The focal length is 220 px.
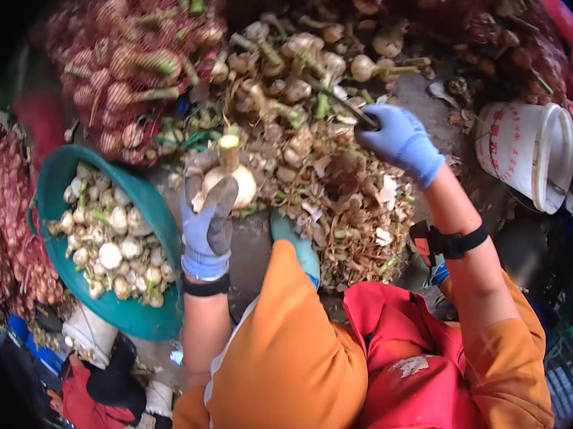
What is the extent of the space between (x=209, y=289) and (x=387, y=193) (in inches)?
13.93

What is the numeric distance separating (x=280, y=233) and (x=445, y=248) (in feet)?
1.069

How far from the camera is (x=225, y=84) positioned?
1.179 ft

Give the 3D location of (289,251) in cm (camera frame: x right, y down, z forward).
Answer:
(0.4, 5.9, 35.1)

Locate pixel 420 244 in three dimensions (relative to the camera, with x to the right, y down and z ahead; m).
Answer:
(0.195, 0.043, 0.276)

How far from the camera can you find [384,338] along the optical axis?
0.289 meters

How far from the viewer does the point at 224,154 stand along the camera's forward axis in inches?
7.59

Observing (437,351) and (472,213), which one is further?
(437,351)

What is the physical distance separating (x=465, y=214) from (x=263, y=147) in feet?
1.153

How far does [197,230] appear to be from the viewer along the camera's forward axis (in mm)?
223

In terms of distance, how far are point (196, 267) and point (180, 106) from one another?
0.268m

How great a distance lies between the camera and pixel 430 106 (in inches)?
14.95

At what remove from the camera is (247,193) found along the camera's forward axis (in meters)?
0.238

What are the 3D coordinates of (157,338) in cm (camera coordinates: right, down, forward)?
(-37.6, 34.5, 47.0)

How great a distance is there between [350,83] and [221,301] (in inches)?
17.57

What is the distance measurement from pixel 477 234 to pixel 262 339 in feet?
0.934

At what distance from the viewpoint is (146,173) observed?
450 mm

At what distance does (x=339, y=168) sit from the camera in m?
0.372

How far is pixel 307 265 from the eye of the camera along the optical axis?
0.441 meters

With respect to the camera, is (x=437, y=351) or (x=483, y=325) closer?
(x=483, y=325)
